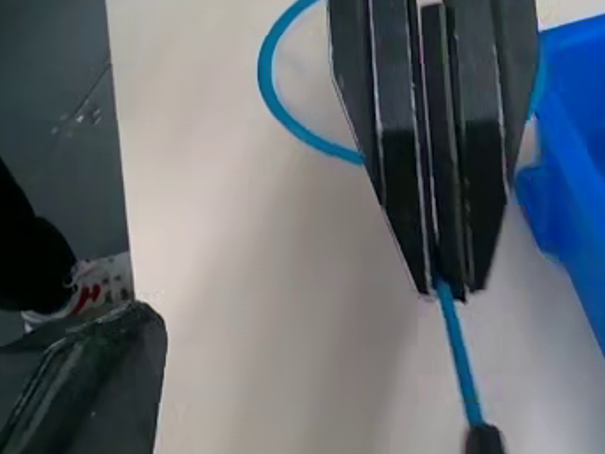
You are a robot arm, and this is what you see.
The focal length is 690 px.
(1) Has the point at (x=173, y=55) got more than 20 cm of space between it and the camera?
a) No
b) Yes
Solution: b
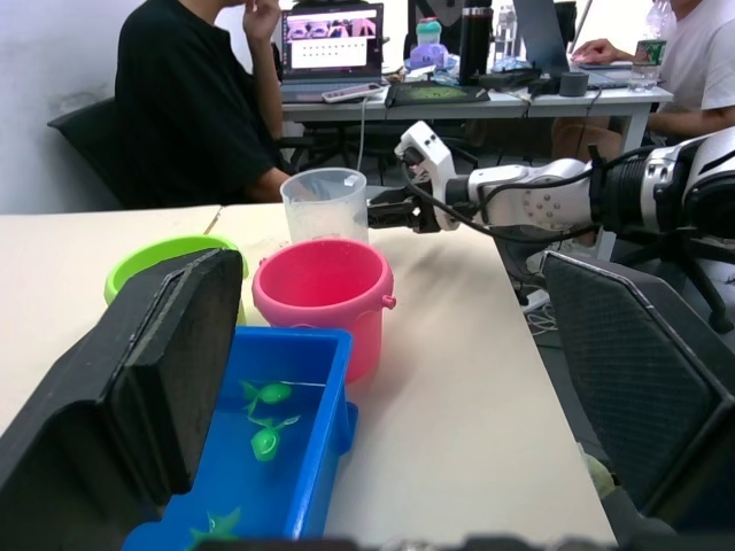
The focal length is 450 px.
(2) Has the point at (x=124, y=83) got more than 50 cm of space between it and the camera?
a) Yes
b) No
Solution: a
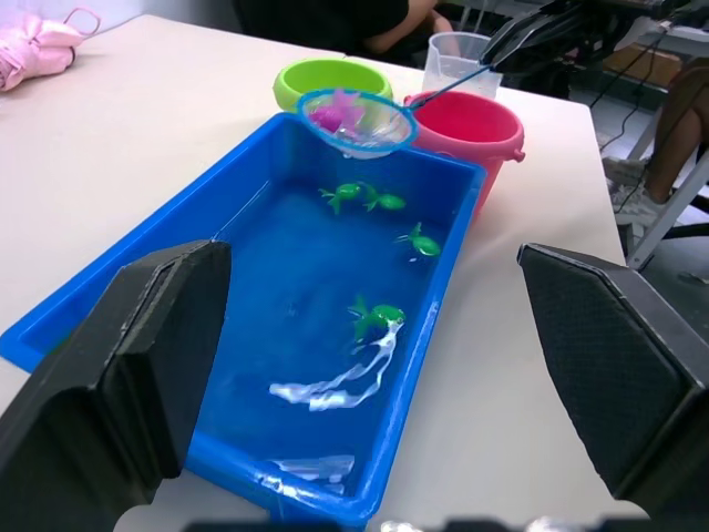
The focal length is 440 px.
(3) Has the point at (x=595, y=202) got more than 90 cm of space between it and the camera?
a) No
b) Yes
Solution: a
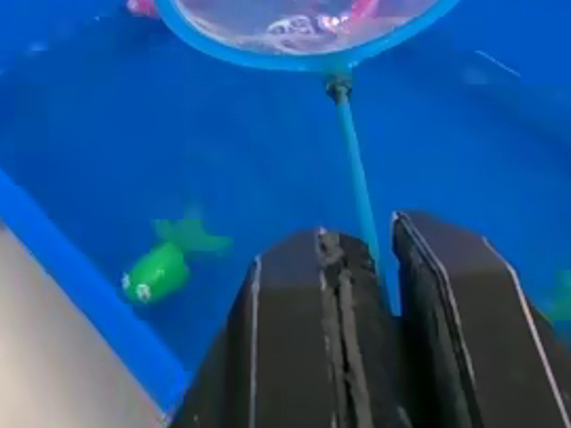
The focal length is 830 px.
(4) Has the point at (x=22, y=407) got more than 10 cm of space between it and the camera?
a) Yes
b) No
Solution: a
